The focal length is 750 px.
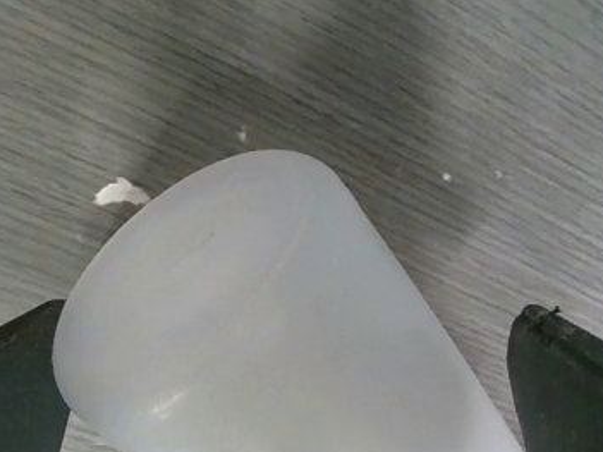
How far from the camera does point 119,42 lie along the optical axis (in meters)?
0.13

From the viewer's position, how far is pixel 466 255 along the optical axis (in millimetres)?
171

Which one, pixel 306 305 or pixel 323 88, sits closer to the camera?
pixel 306 305

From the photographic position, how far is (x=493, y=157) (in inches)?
6.22

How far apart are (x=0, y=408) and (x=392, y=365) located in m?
0.07

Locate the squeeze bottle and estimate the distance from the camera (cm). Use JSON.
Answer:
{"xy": [272, 397], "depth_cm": 12.3}

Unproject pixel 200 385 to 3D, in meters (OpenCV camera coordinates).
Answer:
(-0.016, 0.026, 0.119)

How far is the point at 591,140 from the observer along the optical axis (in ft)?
0.52

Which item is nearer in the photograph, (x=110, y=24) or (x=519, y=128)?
(x=110, y=24)

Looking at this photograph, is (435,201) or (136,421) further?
(435,201)

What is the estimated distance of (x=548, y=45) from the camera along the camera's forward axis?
146 mm

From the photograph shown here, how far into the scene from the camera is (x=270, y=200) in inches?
4.93

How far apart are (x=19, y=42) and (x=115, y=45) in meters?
0.02

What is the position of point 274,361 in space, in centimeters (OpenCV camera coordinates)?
(-0.4, 2.2, 12.2)

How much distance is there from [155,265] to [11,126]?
43mm

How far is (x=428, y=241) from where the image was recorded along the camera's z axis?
0.546ft

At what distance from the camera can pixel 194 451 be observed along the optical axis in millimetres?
122

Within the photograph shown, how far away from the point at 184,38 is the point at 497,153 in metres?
0.07
